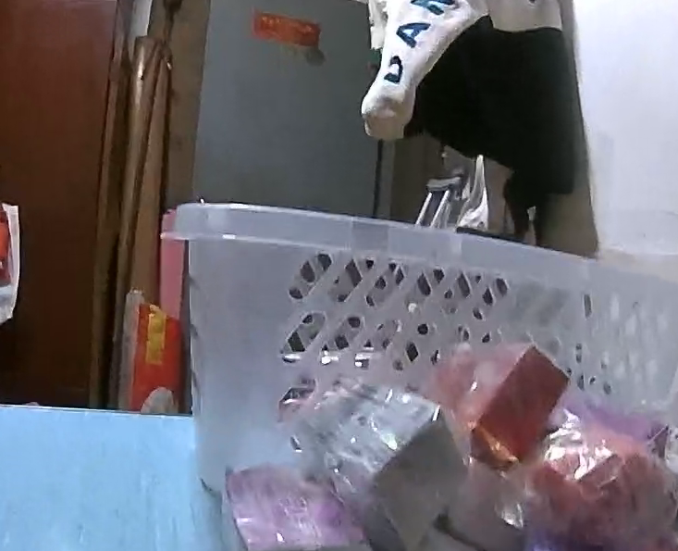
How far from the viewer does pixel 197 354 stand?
30.5 cm

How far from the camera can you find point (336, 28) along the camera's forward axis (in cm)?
281.5

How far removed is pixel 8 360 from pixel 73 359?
23.7 cm

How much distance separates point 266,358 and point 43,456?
142 millimetres

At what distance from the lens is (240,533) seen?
0.201 meters

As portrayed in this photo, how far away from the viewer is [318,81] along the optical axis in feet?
9.205

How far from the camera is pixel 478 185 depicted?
1604 mm

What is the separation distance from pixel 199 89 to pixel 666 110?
1.959m

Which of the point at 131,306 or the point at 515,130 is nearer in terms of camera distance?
the point at 515,130

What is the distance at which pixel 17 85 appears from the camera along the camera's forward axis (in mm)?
2207

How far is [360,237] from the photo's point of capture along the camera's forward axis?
0.275 meters

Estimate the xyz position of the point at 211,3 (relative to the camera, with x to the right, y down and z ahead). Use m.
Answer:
(-0.488, -1.151, 2.683)

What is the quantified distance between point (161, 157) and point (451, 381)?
2627 millimetres

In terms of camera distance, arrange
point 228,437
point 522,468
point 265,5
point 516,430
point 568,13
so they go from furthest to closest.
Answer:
point 265,5 > point 568,13 > point 228,437 > point 516,430 > point 522,468

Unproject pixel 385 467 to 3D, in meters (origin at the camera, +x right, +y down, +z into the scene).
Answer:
(0.014, 0.056, 0.197)

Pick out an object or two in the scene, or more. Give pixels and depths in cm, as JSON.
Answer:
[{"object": "white slotted basket", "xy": [410, 294], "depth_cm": 29.1}]

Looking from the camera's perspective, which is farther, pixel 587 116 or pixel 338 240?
pixel 587 116

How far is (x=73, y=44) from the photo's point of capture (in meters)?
2.252
